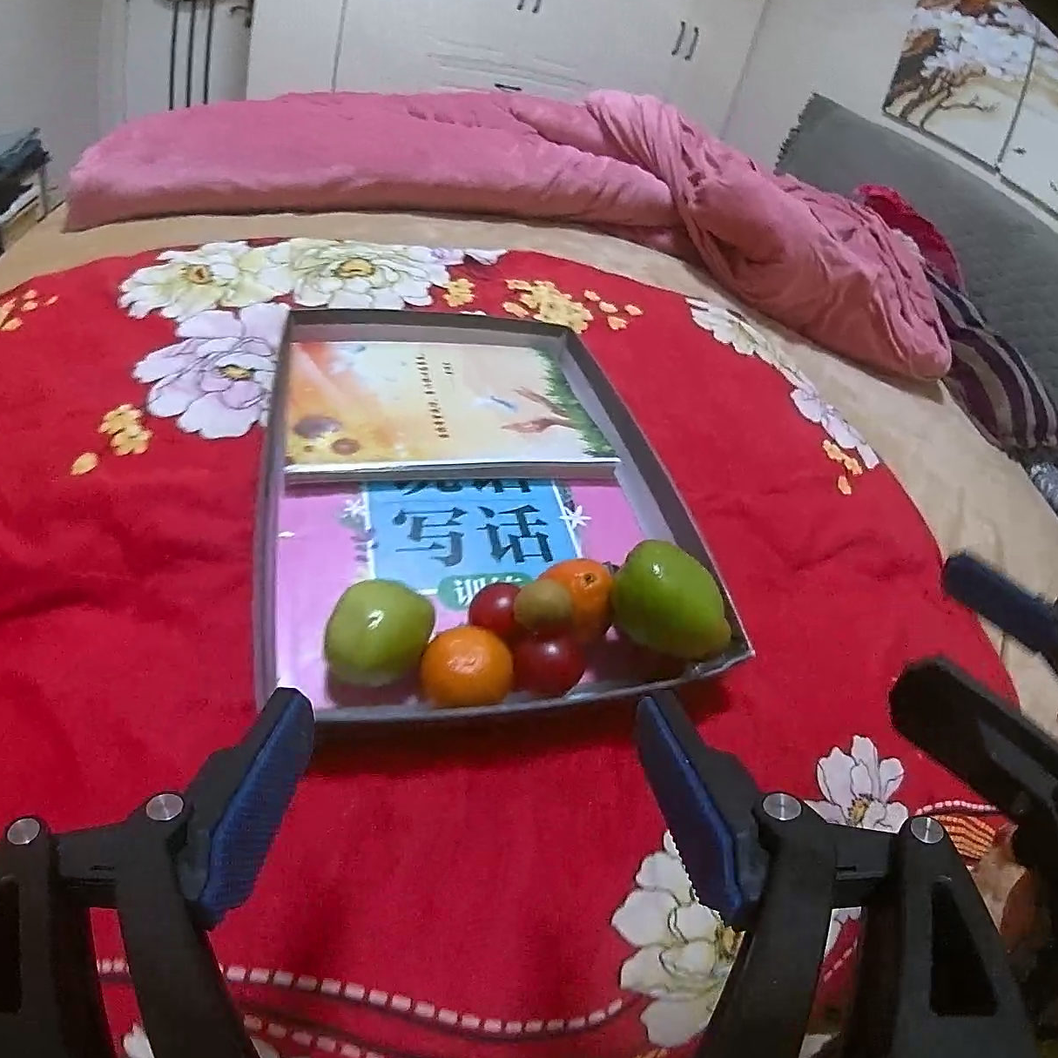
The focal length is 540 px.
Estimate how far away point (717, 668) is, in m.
0.23
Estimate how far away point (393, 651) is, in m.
0.20
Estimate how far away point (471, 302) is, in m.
0.44
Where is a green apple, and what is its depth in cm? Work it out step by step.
Position in the image: (378, 631)
Opposite edges: (367, 688), (389, 580)
Size in pixels = √((389 - 367)² + (688 - 580)²) = 110 px
Actual size ≈ 4.5 cm
Depth = focal length · actual size / size in pixels = 540 · 4.5 / 110 = 22.1 cm
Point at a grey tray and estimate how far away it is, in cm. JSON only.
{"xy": [266, 588], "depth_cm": 22.8}
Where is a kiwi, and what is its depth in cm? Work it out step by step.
Position in the image: (543, 603)
Opposite edges: (513, 606), (573, 606)
Size in pixels = 573 - 513 = 60 px
Actual size ≈ 2.5 cm
Depth = focal length · actual size / size in pixels = 540 · 2.5 / 60 = 22.5 cm
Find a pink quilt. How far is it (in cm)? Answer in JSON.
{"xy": [578, 170], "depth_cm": 64.1}
